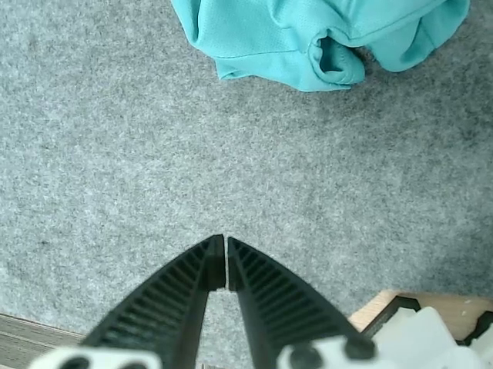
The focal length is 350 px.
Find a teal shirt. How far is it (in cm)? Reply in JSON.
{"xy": [323, 34], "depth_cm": 17.7}
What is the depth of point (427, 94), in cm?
20.9
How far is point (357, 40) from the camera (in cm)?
18.7
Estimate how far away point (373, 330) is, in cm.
23.4
